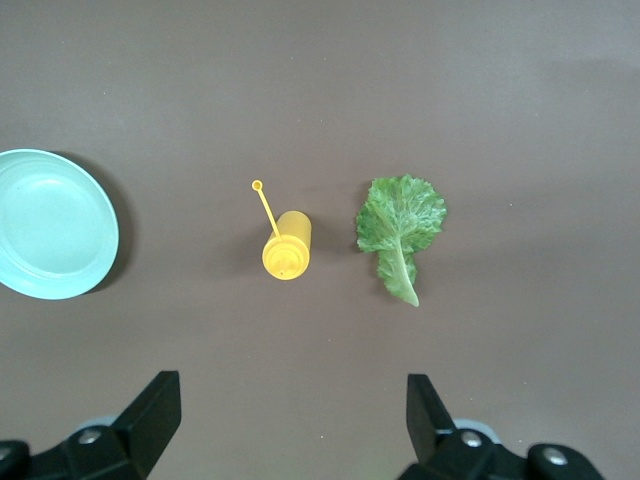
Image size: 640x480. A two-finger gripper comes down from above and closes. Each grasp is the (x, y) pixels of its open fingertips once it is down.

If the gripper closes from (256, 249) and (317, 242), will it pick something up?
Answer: Yes

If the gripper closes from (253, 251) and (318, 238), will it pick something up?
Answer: Yes

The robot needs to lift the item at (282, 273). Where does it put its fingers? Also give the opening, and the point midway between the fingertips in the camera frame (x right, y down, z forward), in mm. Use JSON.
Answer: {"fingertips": [[251, 248], [323, 250]], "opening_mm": 75, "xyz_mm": [-36, 8, 404]}

